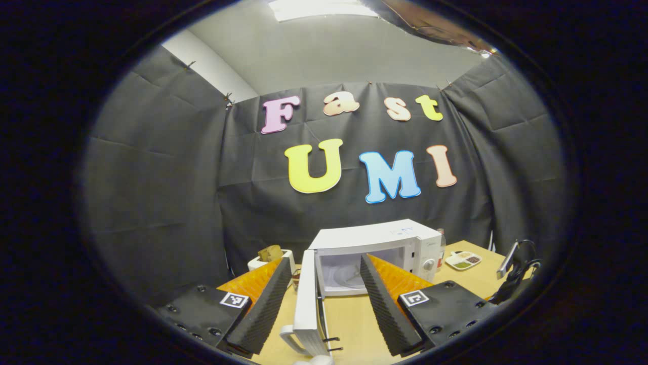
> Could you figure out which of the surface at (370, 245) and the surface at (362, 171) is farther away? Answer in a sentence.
From the camera's viewpoint, the farther of the surface at (370, 245) and the surface at (362, 171) is the surface at (362, 171).
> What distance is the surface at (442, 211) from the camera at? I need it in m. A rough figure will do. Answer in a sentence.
The estimated depth of the surface at (442, 211) from the camera is 0.83 m.
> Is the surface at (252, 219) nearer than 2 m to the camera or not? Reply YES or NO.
YES.
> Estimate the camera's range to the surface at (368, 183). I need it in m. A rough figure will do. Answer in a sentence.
As far as I can tell, the surface at (368, 183) is 0.92 m from the camera.
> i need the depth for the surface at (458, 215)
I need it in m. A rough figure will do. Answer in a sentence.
Looking through the camera, the surface at (458, 215) is about 0.80 m away.
